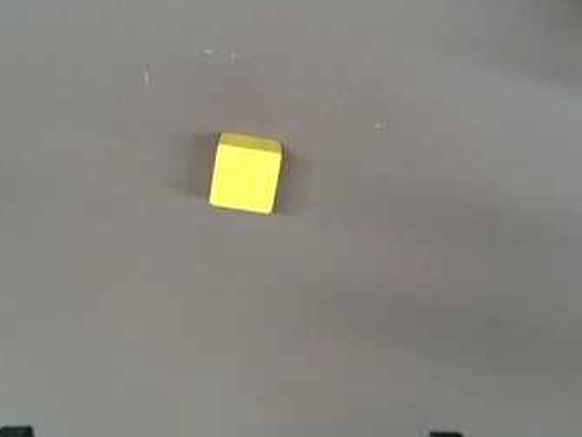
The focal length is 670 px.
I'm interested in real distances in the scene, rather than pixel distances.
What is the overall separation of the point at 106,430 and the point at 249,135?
0.32 meters

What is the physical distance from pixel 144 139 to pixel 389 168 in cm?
20.7

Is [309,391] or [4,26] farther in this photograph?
[309,391]

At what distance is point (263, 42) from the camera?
531 mm

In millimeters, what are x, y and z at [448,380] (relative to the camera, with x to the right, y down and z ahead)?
(148, 153, 636)

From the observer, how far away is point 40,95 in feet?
1.77

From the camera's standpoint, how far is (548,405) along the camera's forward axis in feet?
2.12

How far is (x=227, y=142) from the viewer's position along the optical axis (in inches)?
20.65

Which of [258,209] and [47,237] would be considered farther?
[47,237]

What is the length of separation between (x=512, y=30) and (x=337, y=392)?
14.11 inches

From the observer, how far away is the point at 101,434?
646mm

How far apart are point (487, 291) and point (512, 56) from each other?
0.683ft

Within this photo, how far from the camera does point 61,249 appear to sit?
22.98 inches

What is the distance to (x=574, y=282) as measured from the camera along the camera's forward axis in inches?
23.87

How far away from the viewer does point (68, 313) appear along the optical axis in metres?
0.60

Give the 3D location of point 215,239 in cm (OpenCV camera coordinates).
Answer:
(-6.6, 1.8, 58.5)

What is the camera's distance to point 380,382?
63.5 cm

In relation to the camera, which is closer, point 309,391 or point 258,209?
point 258,209

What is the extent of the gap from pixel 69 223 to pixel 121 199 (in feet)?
0.17

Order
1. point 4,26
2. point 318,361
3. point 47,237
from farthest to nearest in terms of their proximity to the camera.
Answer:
1. point 318,361
2. point 47,237
3. point 4,26

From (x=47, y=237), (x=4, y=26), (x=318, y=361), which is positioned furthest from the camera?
(x=318, y=361)

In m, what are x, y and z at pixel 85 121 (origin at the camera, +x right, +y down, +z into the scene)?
(-0.170, -0.080, 0.548)

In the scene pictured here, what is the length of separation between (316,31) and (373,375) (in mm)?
319
